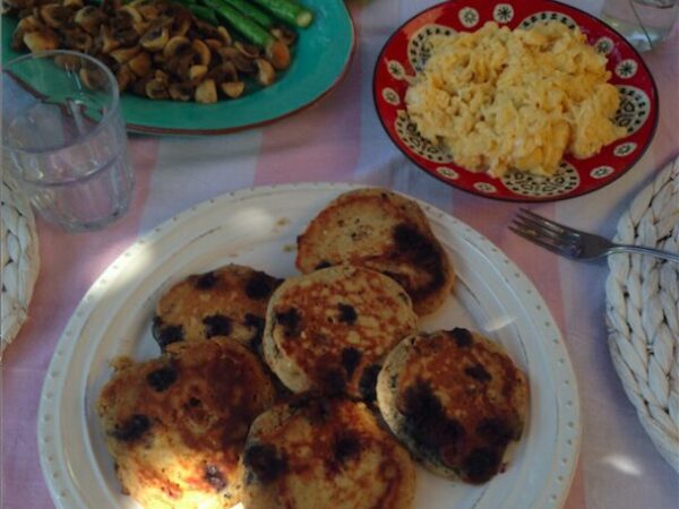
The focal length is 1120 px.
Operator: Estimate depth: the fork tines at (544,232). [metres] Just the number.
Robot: 0.768
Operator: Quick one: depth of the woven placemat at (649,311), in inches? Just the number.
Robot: 27.6
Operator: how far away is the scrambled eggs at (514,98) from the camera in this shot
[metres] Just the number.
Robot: 0.795
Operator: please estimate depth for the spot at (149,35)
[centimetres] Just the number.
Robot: 83.2
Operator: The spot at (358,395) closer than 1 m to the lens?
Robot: Yes
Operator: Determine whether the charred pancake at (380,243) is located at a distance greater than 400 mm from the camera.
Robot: Yes
